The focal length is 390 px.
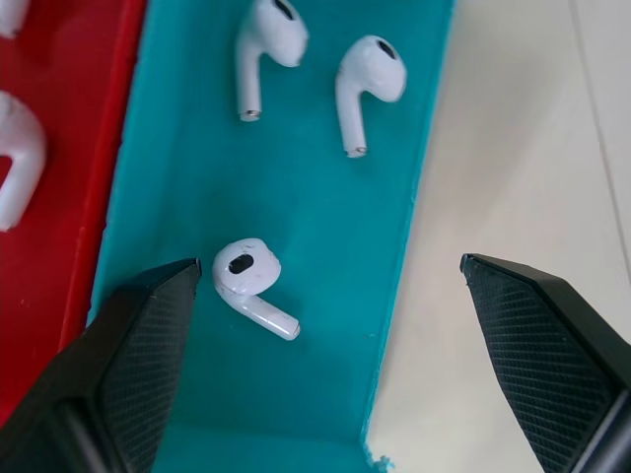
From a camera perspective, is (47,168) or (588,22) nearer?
(47,168)

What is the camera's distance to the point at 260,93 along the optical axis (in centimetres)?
13.4

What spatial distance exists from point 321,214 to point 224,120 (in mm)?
47

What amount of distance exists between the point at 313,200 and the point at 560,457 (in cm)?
10.1

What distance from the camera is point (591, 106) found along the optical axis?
0.179 metres

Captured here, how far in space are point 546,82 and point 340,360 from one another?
0.501 ft

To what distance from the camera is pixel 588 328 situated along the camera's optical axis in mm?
62

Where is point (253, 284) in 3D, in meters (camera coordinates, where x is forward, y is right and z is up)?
(0.107, -0.015, -0.013)

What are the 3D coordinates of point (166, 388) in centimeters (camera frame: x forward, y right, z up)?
(7.5, -2.8, -3.0)

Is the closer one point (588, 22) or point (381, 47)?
point (381, 47)

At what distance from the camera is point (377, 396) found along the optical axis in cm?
16.2

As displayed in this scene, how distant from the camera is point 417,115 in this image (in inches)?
5.81

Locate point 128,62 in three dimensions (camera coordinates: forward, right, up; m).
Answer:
(0.083, -0.039, 0.037)

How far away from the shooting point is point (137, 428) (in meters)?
0.063

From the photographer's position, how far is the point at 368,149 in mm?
145

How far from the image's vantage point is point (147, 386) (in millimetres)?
67

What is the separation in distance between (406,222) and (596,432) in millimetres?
100

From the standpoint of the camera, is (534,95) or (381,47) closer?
(381,47)

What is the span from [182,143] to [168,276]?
0.196 feet

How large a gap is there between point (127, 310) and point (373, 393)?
0.373 ft

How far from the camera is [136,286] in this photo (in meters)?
0.074
